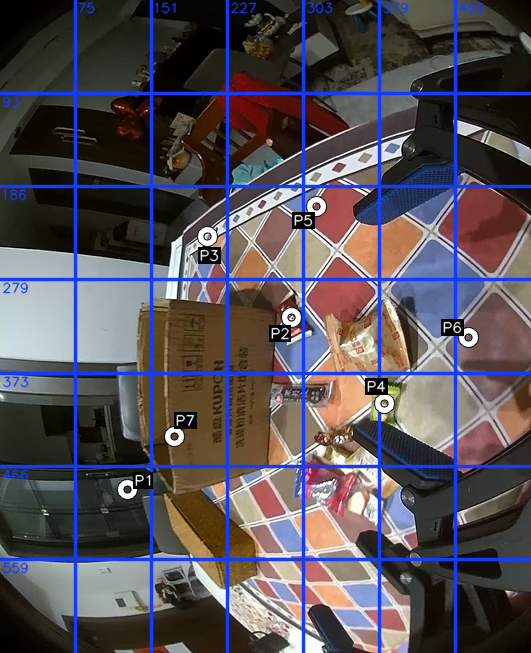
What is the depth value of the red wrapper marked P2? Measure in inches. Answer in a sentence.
The camera depth at the red wrapper marked P2 is 11.6 inches.

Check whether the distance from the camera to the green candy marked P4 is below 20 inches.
yes

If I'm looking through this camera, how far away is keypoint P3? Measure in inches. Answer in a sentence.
The distance between the camera and keypoint P3 comes out to 20.6 inches.

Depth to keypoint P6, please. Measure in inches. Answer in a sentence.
Along the camera's viewing axis, keypoint P6 is 6.6 inches out.

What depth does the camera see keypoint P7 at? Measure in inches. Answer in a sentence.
In camera coordinates, keypoint P7 has a depth of 9.2 inches.

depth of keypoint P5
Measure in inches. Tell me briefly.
From the lens, keypoint P5 is about 11.7 inches away.

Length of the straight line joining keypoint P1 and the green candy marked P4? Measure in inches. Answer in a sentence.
The vector from keypoint P1 to the green candy marked P4 has a length of 133.8 inches.

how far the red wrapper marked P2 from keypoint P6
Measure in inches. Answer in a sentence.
The direct distance between the red wrapper marked P2 and keypoint P6 works out to 7.6 inches.

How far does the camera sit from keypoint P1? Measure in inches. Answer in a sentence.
The range from the camera to keypoint P1 is 84.3 inches.

